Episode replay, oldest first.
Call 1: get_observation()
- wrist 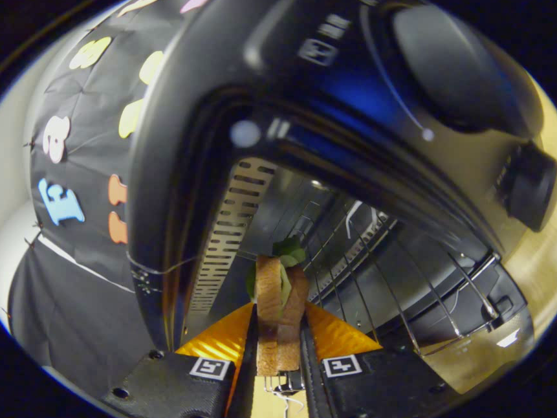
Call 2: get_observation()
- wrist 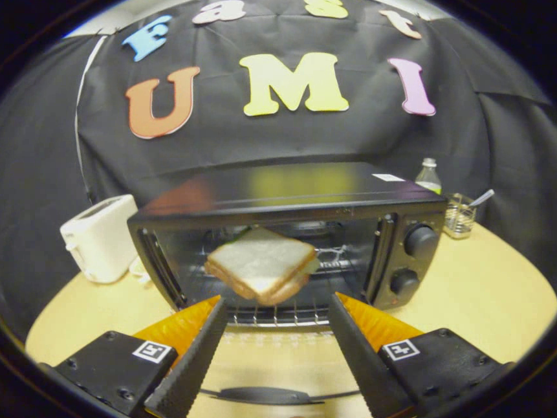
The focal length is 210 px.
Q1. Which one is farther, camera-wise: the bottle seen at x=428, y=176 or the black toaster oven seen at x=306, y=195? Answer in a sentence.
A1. That would be the bottle.

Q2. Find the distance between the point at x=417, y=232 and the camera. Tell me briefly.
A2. 15.8 centimeters.

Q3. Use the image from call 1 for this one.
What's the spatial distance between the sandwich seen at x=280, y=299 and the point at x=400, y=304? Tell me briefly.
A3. Somewhere around 11.3 centimeters.

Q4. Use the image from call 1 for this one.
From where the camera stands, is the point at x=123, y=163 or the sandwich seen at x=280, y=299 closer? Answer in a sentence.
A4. That's the sandwich seen at x=280, y=299.

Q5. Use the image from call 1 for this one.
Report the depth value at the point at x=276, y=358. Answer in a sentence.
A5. The point at x=276, y=358 sits about 9.0 centimeters away.

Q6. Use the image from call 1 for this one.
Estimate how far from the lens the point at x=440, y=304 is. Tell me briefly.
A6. 10.0 centimeters or so.

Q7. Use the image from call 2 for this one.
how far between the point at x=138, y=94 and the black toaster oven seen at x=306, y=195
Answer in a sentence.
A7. I get 84.1 centimeters.

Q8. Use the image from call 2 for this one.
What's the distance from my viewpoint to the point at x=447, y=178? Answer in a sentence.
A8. Its depth is about 60.5 centimeters.

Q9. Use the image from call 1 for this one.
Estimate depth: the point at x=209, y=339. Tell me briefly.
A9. About 8.0 centimeters.

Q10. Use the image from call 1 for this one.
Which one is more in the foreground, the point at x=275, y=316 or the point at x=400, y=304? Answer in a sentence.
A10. The point at x=275, y=316 is the nearer one.

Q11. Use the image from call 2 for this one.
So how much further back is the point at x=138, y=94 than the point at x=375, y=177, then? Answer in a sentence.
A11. I'd say 30.4 centimeters.

